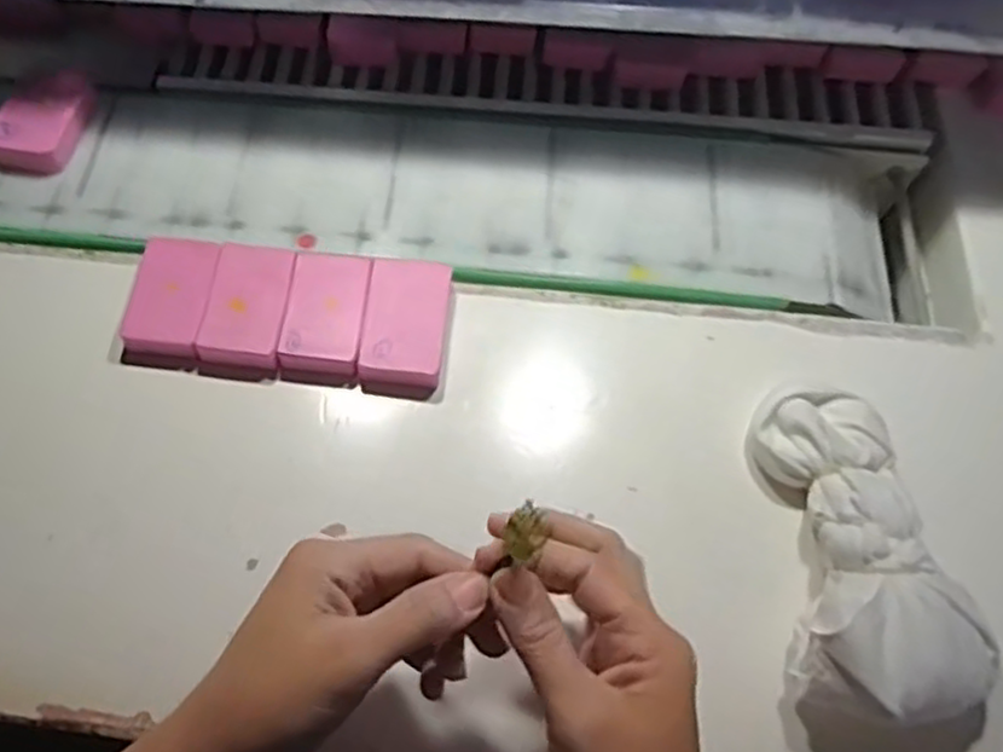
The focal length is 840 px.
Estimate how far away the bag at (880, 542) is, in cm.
38.4
